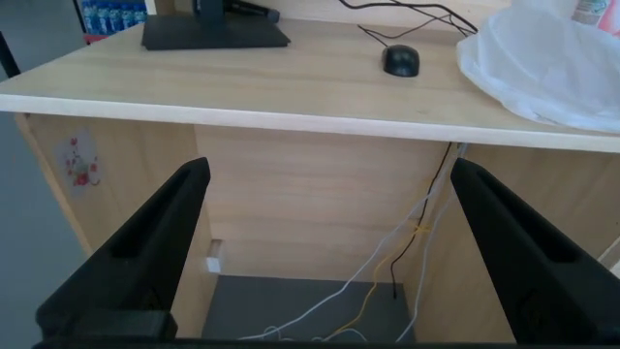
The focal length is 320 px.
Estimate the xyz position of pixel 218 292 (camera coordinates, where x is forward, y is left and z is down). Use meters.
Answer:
(1.167, 0.328, 0.414)

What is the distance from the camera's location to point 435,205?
3.115 feet

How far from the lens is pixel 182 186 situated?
0.362 ft

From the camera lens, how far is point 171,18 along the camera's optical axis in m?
0.559

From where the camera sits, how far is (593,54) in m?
0.294

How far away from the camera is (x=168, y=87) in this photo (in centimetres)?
36.7

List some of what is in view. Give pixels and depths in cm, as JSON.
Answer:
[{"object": "bag", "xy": [542, 68], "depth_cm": 33.3}]

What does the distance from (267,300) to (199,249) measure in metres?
0.337

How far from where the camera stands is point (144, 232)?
3.62 inches

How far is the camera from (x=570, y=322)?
0.070 m

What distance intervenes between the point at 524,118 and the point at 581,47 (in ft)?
0.269

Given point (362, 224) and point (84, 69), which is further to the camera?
point (362, 224)

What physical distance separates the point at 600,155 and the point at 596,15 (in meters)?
0.214

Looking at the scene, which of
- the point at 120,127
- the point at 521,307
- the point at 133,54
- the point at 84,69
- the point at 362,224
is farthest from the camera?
the point at 362,224

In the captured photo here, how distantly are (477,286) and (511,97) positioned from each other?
21.88 inches

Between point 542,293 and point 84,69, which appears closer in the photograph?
point 542,293

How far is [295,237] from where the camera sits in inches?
42.82

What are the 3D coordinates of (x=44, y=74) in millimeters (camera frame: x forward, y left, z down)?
(379, 317, -127)
